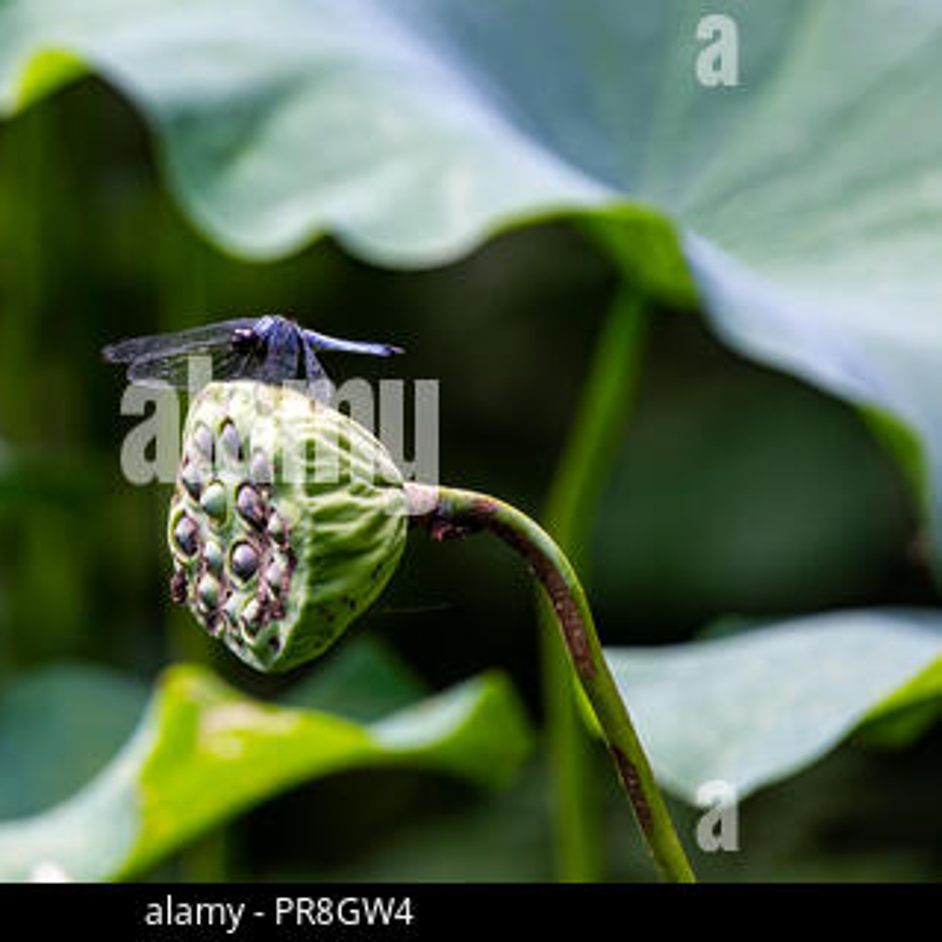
Quick check: width of the green seed pod @ (x=281, y=522), in cm? Round it. 6 cm
Where along the depth axis is the green seed pod @ (x=281, y=522), counting from the camera, in cm? Round it. 66 cm
Of the dragonfly @ (x=234, y=354) and the large green leaf @ (x=175, y=784), which sits deeper in the scene? the large green leaf
